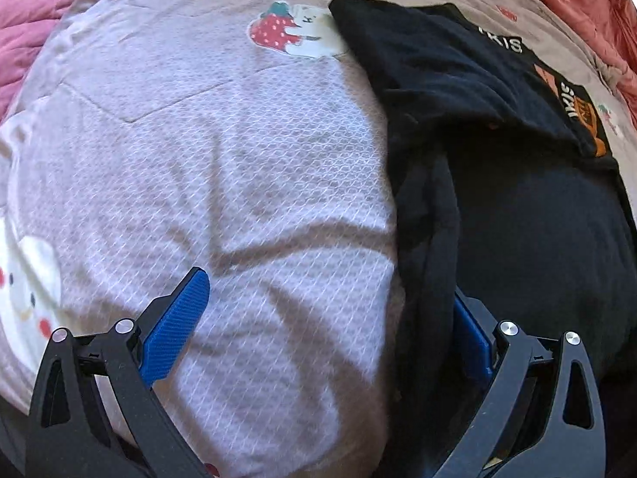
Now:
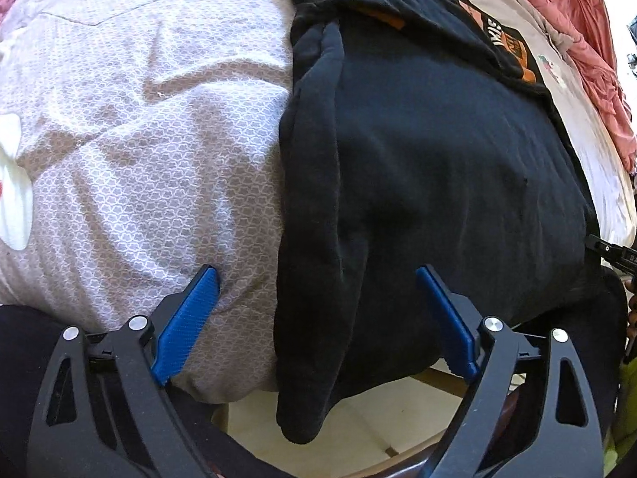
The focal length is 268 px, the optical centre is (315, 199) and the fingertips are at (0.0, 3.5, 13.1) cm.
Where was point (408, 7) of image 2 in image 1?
[512, 111]
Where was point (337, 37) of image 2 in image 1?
[451, 185]
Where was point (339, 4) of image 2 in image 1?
[446, 121]
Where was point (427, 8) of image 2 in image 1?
[522, 100]
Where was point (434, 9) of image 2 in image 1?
[526, 97]
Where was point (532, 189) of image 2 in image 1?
[601, 302]
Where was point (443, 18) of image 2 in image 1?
[535, 110]
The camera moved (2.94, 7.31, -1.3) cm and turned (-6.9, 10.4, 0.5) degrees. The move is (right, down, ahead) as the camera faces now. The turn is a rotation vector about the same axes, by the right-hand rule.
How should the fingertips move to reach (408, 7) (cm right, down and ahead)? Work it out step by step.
Same point in image 1: (512, 111)
Lens distortion: too large to triangulate
Estimated depth ≈ 15.8 cm
Right of the camera ≈ 7.2 cm
Down from the camera ≈ -14.9 cm
Offset = (right, down, depth) − fingertips = (7.2, -14.9, 15.8) − (0.0, 3.5, 13.1) = (7.2, -18.4, 2.7) cm
Between the fingers? no
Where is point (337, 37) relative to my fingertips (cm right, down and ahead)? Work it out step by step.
Same point in image 1: (451, 185)
Lens distortion: too large to triangulate
Estimated depth ≈ 13.8 cm
Right of the camera ≈ 1.3 cm
Down from the camera ≈ -9.6 cm
Offset = (right, down, depth) − fingertips = (1.3, -9.6, 13.8) − (0.0, 3.5, 13.1) = (1.3, -13.1, 0.7) cm
Between the fingers? no
